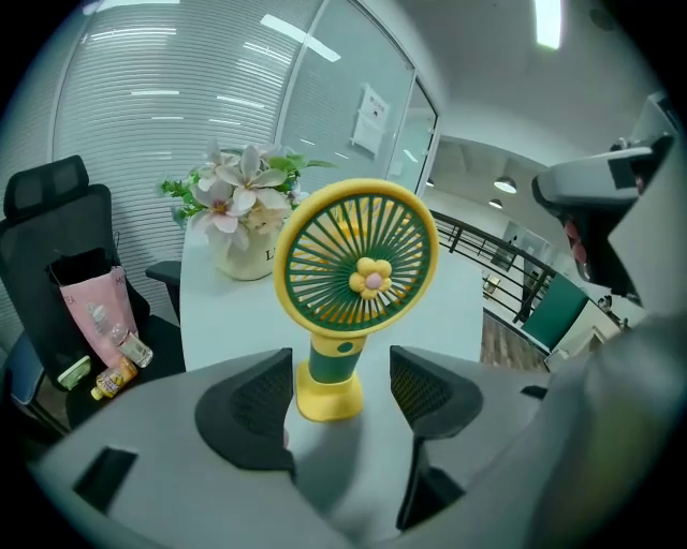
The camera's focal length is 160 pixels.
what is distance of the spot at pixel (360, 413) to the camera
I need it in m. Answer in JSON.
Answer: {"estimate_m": 0.106}
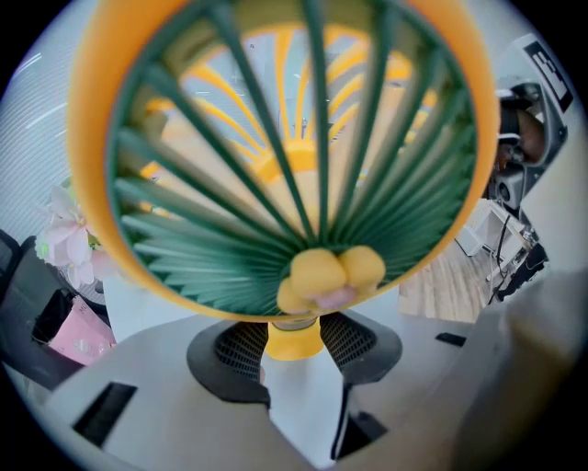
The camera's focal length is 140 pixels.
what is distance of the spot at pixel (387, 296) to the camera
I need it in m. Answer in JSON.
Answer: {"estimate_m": 0.156}
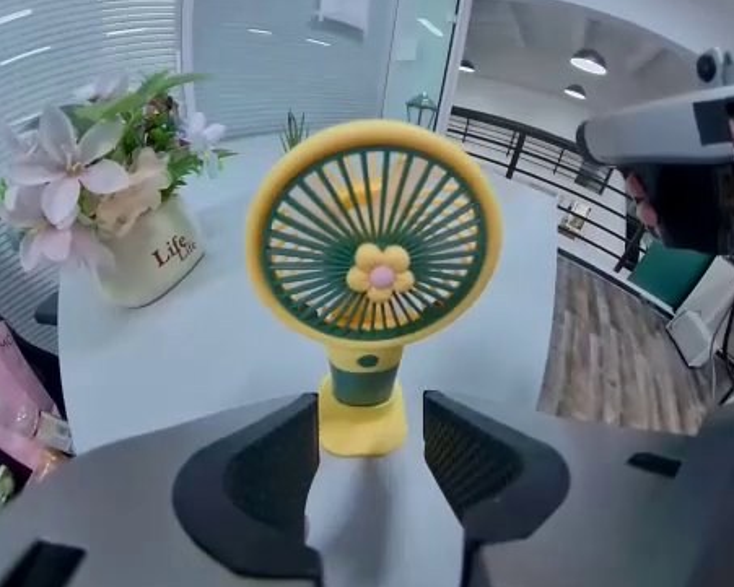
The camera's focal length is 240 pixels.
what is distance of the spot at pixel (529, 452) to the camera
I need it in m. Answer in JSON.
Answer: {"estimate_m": 0.047}
